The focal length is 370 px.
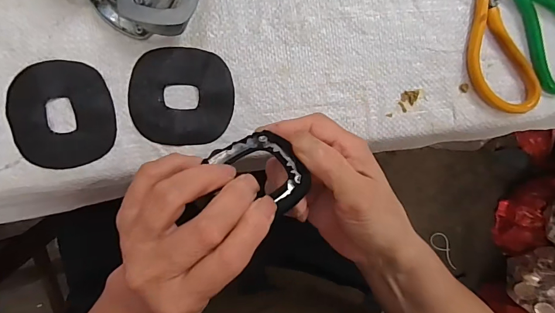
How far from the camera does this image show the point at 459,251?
113.4 centimetres

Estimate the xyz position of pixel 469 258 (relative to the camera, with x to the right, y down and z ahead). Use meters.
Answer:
(0.590, 0.311, 1.130)

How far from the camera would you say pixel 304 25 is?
0.307 meters

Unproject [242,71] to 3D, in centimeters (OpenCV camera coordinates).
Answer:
(-2.9, -7.0, 30.3)

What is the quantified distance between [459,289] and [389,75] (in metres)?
0.182

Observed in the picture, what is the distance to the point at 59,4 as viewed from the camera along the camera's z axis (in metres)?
0.284

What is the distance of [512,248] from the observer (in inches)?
43.65

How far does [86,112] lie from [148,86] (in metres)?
0.052

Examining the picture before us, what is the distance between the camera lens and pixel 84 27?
28.7 centimetres

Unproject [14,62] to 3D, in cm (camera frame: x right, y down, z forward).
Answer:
(-20.1, -7.2, 28.2)

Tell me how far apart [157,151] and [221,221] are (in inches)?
5.34

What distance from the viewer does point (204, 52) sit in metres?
0.298

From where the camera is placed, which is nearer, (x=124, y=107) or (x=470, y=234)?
(x=124, y=107)

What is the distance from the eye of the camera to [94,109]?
0.290 m

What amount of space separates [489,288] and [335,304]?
101.6 centimetres

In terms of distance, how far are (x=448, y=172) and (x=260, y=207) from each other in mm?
1030

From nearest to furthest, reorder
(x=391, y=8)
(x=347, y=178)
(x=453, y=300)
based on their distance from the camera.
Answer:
(x=347, y=178)
(x=453, y=300)
(x=391, y=8)

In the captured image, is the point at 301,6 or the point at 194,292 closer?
the point at 194,292

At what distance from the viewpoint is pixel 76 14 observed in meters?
0.286

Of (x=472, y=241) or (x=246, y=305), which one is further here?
(x=472, y=241)

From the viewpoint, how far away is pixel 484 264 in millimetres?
1136

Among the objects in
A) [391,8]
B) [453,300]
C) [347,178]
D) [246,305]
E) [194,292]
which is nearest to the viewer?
[194,292]
